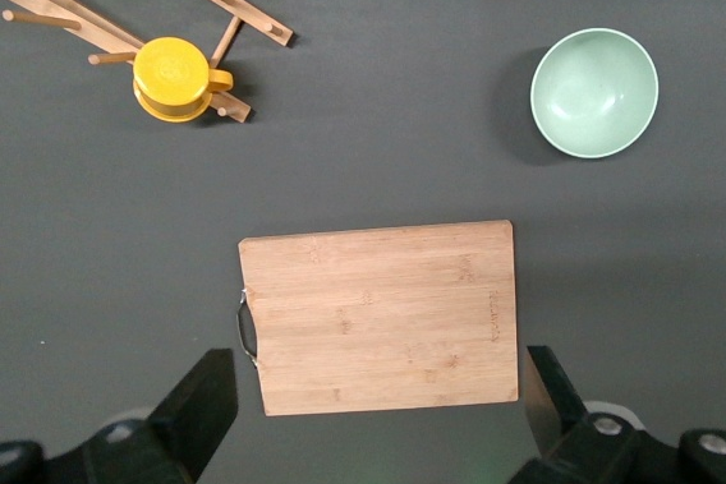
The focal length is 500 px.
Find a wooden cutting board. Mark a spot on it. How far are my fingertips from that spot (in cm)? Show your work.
Where the fingertips would meet: pixel (381, 379), depth ≈ 16.4 cm
Wooden cutting board: pixel (378, 319), depth ≈ 61.6 cm
Ahead = object depth - fingertip depth = 61.6 - 16.4 = 45.2 cm
Right of the fingertips ≈ -3.2 cm
Down from the fingertips ≈ 9.7 cm
Distance = √(ahead² + right² + down²) = √(45.2² + (-3.2)² + 9.7²) = 46.3 cm
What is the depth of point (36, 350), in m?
0.642
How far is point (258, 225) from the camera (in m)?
0.608
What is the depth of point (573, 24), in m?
0.558
